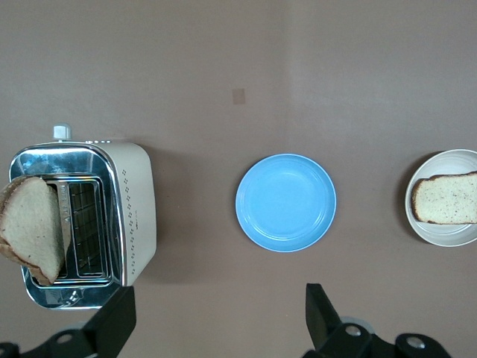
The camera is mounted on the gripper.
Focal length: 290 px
how far should the hand go to the side and up or down to be in front of the toaster
(A) right 0.19 m; down 0.05 m (B) left 0.19 m; up 0.05 m (C) right 0.19 m; up 0.05 m (D) left 0.19 m; down 0.05 m
-> B
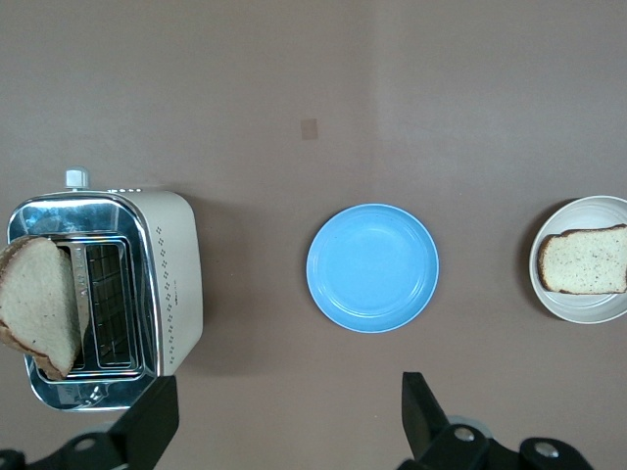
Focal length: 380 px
how far should the hand go to the side and up or down to be in front of the toaster
(A) right 0.19 m; up 0.04 m (B) left 0.19 m; up 0.04 m (C) left 0.19 m; down 0.04 m (D) right 0.19 m; down 0.04 m
-> B
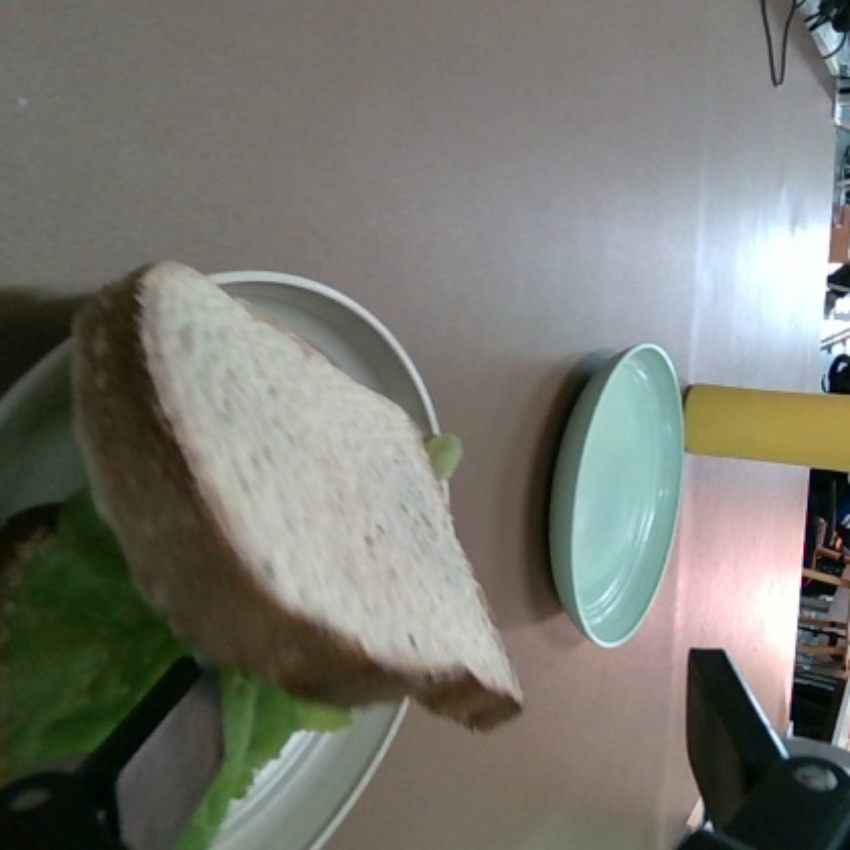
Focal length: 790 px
how far should the hand go to the side and up or down to be in front of the slice @ (x=272, y=496)
(A) right 0.03 m; down 0.04 m (B) right 0.03 m; up 0.04 m (C) left 0.03 m; up 0.04 m (D) left 0.03 m; down 0.04 m
-> C
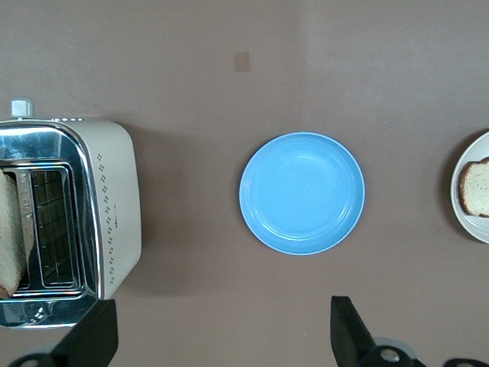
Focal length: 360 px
how far should the hand go to the side and up or down to be in front of the toaster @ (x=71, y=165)
(A) right 0.19 m; up 0.04 m (B) left 0.19 m; up 0.04 m (C) left 0.19 m; down 0.04 m (D) right 0.19 m; down 0.04 m
-> B
